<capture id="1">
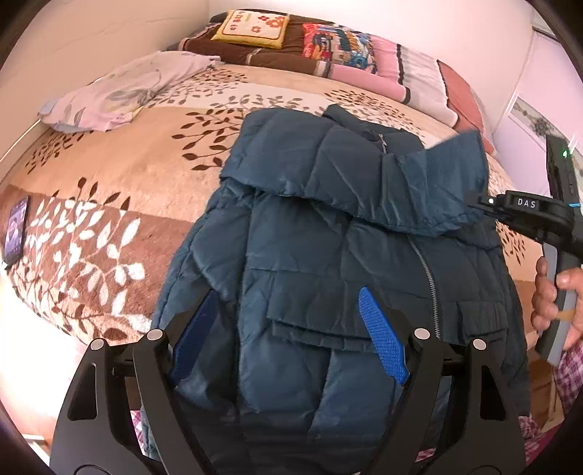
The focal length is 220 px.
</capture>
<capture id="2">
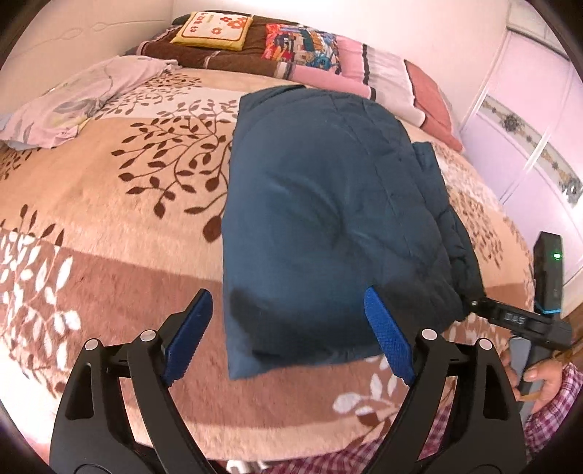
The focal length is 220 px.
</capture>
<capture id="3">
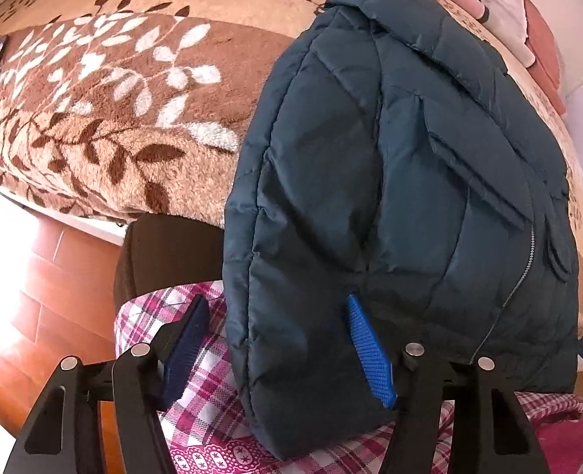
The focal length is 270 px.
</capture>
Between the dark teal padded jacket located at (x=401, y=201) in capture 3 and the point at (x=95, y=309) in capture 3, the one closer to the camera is the dark teal padded jacket located at (x=401, y=201) in capture 3.
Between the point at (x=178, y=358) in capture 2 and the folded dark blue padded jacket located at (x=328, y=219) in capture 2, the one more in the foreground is the point at (x=178, y=358) in capture 2.
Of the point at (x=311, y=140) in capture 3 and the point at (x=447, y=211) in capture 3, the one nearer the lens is the point at (x=311, y=140) in capture 3.
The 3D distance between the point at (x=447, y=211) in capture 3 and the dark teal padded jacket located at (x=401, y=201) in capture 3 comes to 4 cm.
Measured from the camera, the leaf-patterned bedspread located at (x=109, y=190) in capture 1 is 25 cm away.
